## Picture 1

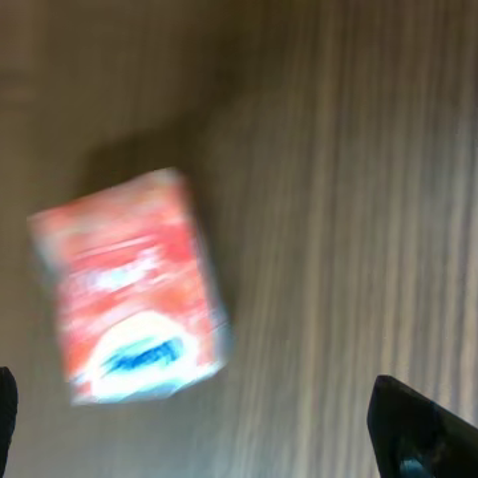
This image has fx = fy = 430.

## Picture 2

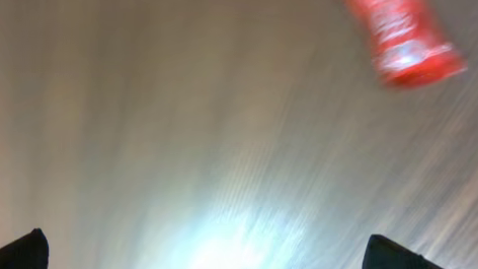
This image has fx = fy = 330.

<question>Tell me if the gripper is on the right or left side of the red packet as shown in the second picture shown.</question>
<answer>left</answer>
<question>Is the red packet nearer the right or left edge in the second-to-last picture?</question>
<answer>left</answer>
